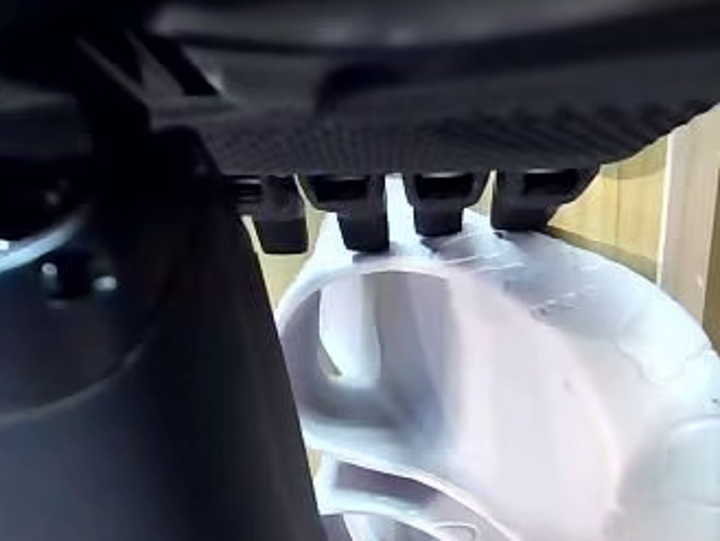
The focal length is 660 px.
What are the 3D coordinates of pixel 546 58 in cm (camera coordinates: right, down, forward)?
(1.6, -1.7, 5.7)

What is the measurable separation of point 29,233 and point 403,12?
0.108ft

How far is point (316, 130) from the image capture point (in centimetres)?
6.5

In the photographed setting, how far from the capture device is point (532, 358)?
112mm

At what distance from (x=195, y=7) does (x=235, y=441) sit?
0.04m

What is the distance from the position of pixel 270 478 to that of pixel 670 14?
0.177 feet

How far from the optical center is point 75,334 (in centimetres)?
4.7

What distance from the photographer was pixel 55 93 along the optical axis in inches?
2.01

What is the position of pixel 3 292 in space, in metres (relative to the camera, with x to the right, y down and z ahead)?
(-0.024, 0.002, 0.045)

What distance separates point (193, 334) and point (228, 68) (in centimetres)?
2.3

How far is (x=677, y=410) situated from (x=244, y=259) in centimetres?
7.4

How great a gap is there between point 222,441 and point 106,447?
1.2 cm

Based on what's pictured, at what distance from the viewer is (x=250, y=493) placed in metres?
0.06

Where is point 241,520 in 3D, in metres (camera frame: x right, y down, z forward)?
(-0.011, 0.024, 0.061)

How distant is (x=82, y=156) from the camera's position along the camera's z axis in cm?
5.1

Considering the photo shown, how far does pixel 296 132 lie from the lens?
0.07m

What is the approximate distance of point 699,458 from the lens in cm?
10.3

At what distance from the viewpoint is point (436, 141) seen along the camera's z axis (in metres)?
0.07
